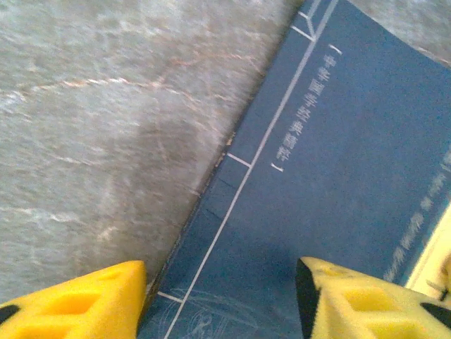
Question: How far the fingers are from the navy book at (338, 176)?
Answer: It's 0.054 meters.

